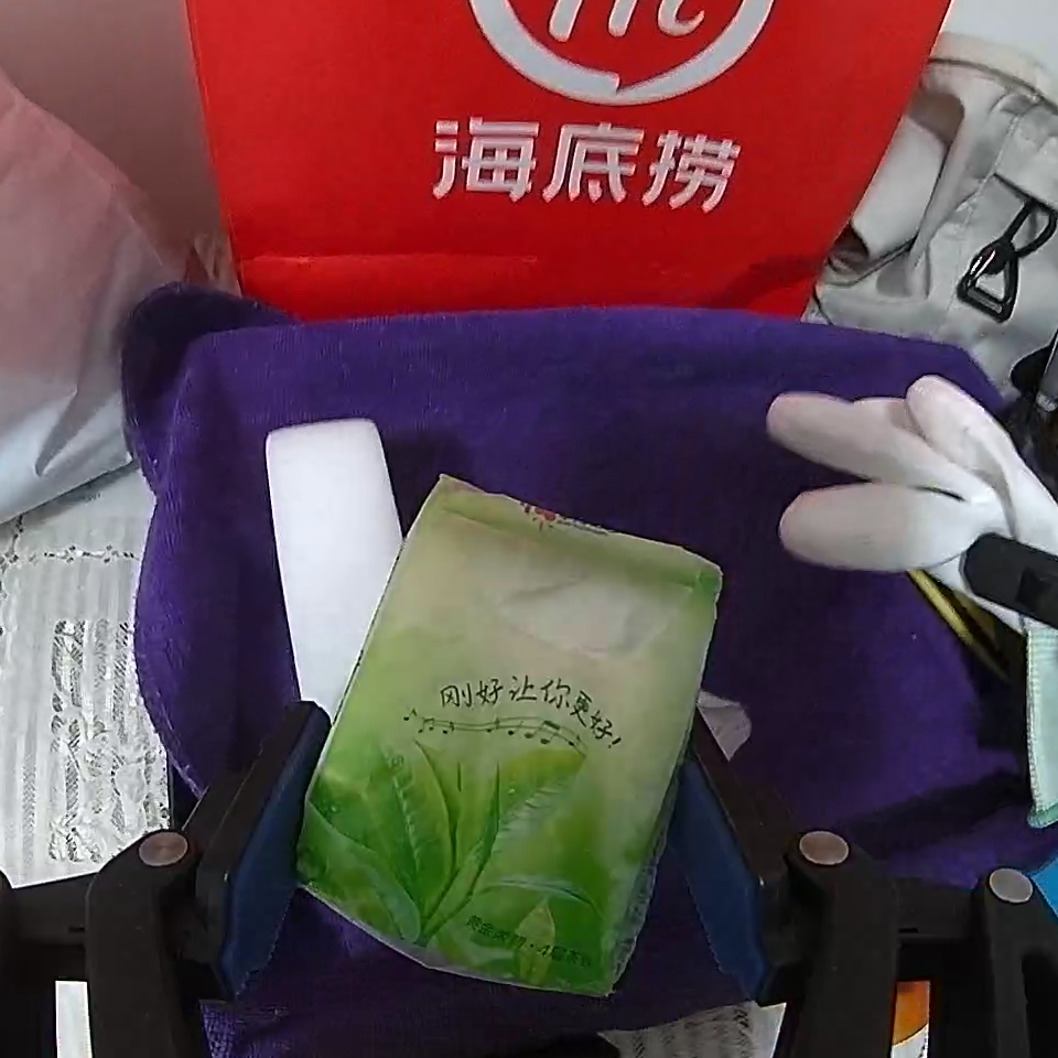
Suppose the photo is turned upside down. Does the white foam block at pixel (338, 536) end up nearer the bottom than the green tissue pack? Yes.
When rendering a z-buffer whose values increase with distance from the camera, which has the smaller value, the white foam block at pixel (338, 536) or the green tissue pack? The green tissue pack.
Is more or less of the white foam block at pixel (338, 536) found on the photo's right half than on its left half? Less.
